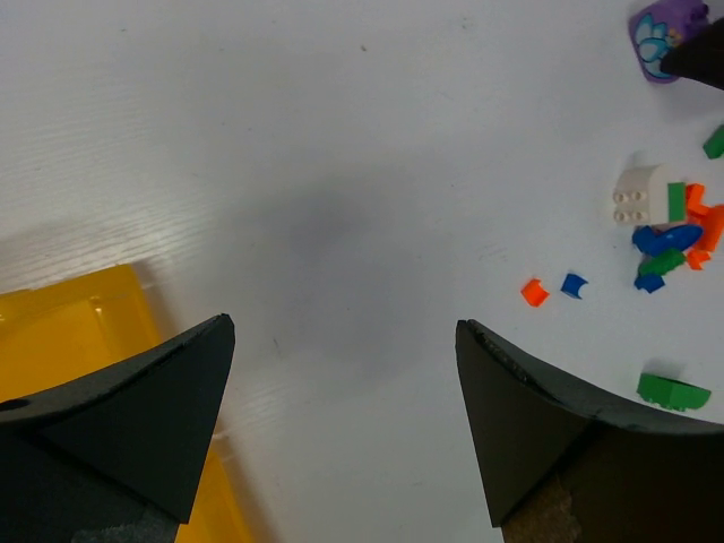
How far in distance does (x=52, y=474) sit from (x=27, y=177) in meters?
0.24

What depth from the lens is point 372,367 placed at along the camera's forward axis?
31.5 centimetres

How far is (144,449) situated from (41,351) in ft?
0.68

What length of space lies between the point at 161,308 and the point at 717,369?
50.2cm

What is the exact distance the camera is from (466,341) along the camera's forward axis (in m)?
0.14

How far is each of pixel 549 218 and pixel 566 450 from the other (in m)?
0.31

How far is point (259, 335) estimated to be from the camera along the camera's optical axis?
0.949 ft

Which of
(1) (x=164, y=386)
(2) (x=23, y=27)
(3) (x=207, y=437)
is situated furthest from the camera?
(2) (x=23, y=27)

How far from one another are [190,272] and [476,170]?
21.4 centimetres

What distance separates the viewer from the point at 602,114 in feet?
1.19

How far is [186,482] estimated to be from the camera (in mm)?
113

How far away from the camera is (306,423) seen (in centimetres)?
30.3

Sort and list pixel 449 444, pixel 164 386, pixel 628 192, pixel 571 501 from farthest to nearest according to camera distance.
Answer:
pixel 628 192 → pixel 449 444 → pixel 164 386 → pixel 571 501

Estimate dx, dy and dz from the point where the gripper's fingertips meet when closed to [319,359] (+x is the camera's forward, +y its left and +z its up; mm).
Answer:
(153, 22, -40)

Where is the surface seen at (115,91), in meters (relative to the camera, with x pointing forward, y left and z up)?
(0.254, 0.142, 0.106)

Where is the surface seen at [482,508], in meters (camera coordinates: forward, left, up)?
(0.353, -0.098, -0.188)

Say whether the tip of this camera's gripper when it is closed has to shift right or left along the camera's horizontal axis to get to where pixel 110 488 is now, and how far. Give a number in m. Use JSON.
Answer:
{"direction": "left", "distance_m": 0.040}

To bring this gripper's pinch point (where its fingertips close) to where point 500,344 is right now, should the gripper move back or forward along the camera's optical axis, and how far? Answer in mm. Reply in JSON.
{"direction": "back", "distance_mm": 33}

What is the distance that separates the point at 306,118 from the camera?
289 mm

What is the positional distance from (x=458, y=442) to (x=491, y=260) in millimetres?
143

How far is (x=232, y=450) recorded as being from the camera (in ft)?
0.95

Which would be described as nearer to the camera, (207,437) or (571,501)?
(571,501)

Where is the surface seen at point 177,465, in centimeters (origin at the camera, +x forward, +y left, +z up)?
(10.7, 4.5, -4.7)

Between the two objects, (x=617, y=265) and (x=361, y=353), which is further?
(x=617, y=265)

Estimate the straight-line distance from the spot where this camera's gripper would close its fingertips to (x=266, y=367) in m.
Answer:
0.16

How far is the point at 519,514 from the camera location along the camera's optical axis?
93mm
